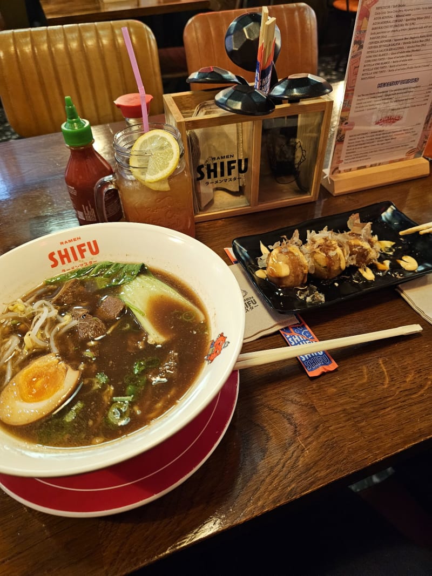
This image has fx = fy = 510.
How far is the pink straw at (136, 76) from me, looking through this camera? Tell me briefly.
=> 53 cm from the camera.
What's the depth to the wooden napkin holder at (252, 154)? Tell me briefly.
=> The camera is 64 cm from the wooden napkin holder at (252, 154).
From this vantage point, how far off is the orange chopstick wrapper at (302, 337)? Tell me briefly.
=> Approximately 52 cm.
